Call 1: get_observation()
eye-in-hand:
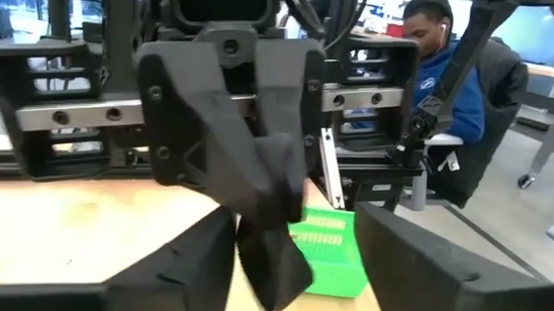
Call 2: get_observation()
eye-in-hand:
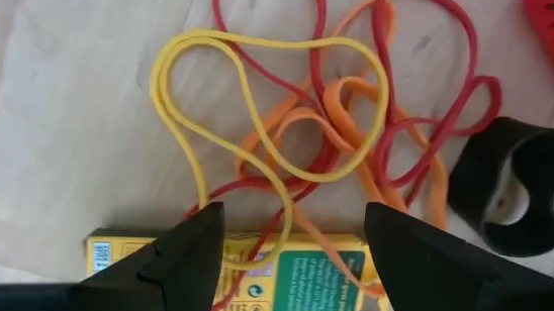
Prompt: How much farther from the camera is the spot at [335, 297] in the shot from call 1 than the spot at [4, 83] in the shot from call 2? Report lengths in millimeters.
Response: 286 millimeters

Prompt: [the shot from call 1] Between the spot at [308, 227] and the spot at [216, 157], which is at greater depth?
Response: The spot at [308, 227]

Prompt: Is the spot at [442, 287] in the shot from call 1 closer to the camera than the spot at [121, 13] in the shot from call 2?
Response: Yes

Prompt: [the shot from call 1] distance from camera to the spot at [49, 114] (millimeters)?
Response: ~128 millimeters

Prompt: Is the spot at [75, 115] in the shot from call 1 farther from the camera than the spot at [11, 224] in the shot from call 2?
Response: Yes

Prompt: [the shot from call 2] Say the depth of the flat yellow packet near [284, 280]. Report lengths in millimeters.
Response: ~121 millimeters

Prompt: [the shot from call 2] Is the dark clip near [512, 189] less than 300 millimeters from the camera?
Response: Yes

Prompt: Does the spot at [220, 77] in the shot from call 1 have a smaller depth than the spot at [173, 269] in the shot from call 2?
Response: No

